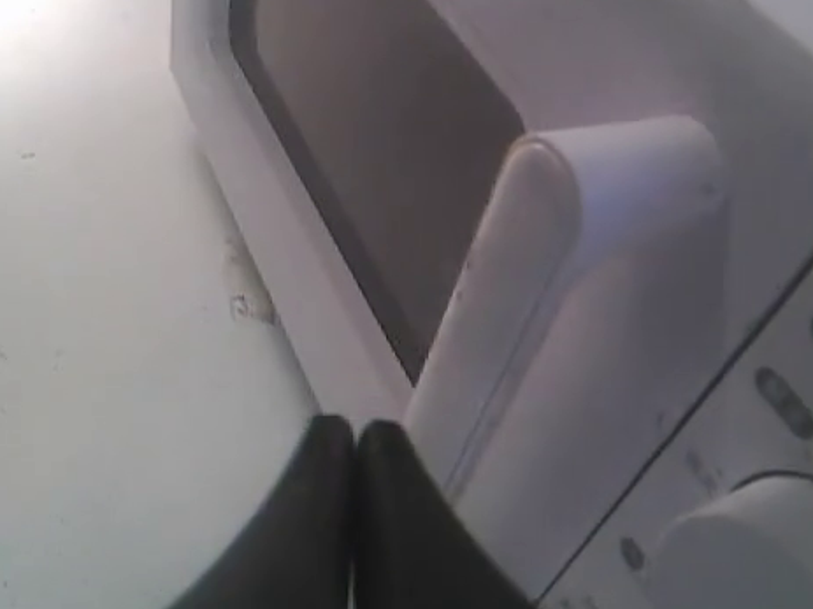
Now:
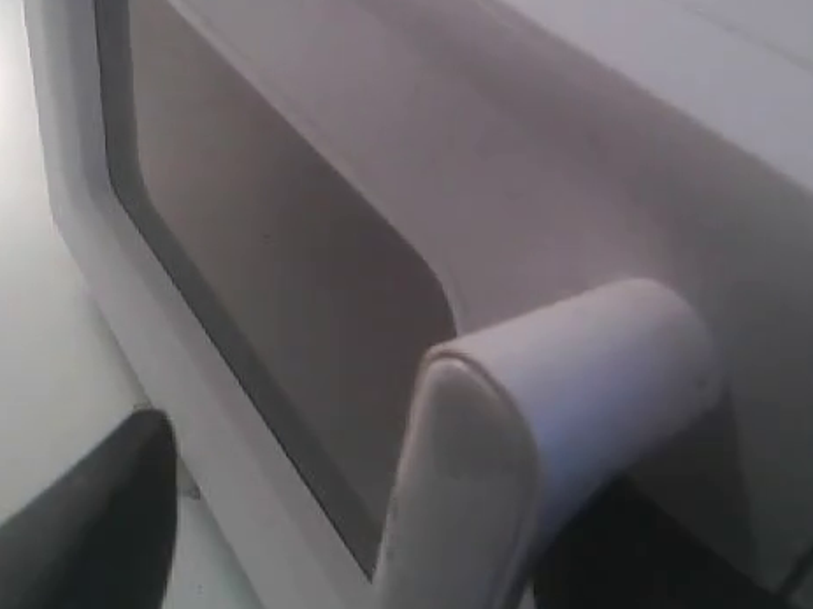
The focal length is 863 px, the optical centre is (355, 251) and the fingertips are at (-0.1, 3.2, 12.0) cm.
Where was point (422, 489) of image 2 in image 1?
[498, 235]
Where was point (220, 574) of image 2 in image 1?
[283, 378]
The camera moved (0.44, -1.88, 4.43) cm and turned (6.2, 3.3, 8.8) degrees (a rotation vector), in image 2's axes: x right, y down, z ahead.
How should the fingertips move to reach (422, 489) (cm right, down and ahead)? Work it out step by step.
Same point in image 1: (498, 235)
Lens distortion: small
Without the rotation = (498, 235) rotated by (-6.2, -3.3, -8.8) degrees = (451, 310)
Shift in y = 310 - 489 = -179 px
Pixels from centre = 310 - 251 = 59 px
Depth = (focal length * move down - pixels from centre * move ahead) / shift = (863 * (-1.88) - 59 * 4.43) / (-179) = (-1622.44 - 261.37) / (-179) = -1883.81 / (-179) = 10.5 cm
Right of the camera = (x - centre x) * depth / focal length = (422 - 355) * 10.5 / 863 = 0.8 cm
Down from the camera = (y - centre y) * depth / focal length = (489 - 251) * 10.5 / 863 = 2.9 cm
Offset = (right, down, depth) - fingertips = (0.8, 2.9, 10.5) - (-0.1, 3.2, 12.0) = (0.9, -0.3, -1.5) cm
Is that point where the fingertips would close? yes
